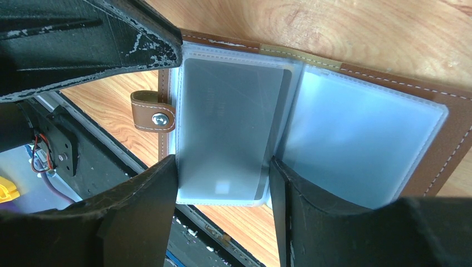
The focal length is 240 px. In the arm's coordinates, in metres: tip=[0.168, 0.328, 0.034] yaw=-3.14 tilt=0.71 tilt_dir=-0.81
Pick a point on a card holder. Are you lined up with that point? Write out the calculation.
Card holder: pixel (264, 105)
Going straight down, the gripper lands at: (224, 161)
Offset right in the image: about 0.024 m
Offset up in the image: about 0.038 m
Image right, in the arm's axes = (cos(yaw), sin(yaw)) = (cos(-3.14), sin(-3.14)) = (-1.000, -0.002)
Image up, in the arm's axes = (-sin(yaw), cos(yaw)) = (0.002, -1.000)
Move = offset right * image right + offset up * image up = 0.024 * (-1.000, -0.002) + 0.038 * (0.002, -1.000) = (-0.024, -0.038) m
Target = tip + move = (0.168, 0.328) + (-0.024, -0.038) = (0.144, 0.290) m
Distance to move = sqrt((-0.024)^2 + (-0.038)^2) = 0.045 m
Lined up (within 0.02 m)? 0.045 >= 0.02, so no
